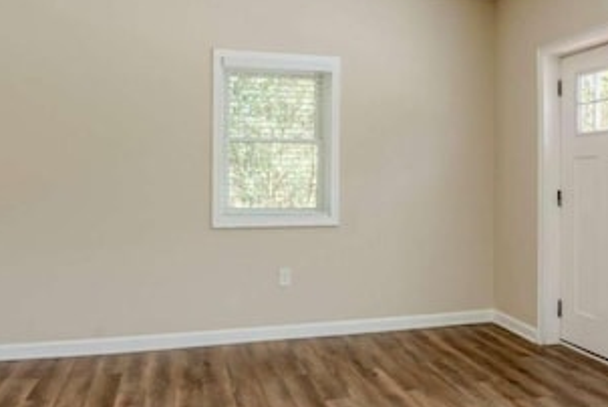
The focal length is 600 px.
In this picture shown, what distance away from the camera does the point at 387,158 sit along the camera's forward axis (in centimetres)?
461

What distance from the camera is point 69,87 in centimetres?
417

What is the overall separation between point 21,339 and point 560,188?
3.76 m

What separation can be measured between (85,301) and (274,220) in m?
1.35

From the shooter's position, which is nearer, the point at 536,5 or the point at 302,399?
the point at 302,399

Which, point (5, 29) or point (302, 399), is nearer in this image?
point (302, 399)

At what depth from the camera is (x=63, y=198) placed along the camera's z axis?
4196 mm

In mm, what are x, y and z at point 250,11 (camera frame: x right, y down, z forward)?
(-361, -1381, 4354)

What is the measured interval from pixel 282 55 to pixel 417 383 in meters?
2.44

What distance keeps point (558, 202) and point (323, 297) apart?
185cm

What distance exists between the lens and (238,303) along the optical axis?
4431mm

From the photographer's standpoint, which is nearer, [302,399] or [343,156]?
[302,399]

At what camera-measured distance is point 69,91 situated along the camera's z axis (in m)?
4.17

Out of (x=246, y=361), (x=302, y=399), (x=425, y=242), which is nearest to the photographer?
(x=302, y=399)

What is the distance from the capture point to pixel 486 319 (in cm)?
477

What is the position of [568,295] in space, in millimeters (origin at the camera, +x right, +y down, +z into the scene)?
(1867, 643, 4062)

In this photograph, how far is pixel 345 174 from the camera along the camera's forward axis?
4.54 m

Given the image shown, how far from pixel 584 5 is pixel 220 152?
2622 mm

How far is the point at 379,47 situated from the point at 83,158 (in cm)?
224

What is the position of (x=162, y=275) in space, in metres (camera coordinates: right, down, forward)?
(-0.94, 0.48, 4.31)

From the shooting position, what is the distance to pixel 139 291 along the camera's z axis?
429cm

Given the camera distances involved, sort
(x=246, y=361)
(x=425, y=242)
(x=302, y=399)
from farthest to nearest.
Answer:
1. (x=425, y=242)
2. (x=246, y=361)
3. (x=302, y=399)

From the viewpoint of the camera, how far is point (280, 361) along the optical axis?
3960 millimetres
